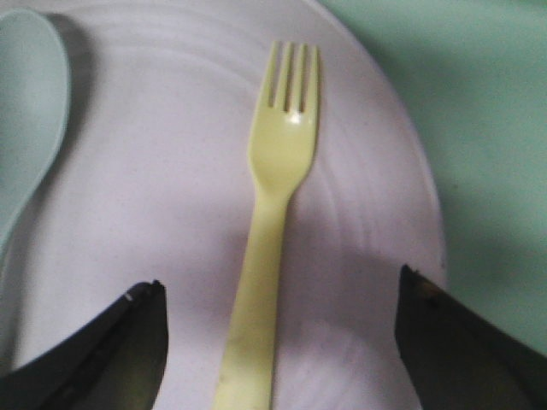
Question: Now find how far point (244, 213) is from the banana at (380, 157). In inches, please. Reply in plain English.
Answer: I can't spot any banana.

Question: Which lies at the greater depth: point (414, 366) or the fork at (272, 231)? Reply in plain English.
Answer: For point (414, 366) versus the fork at (272, 231), the deeper object is the fork at (272, 231).

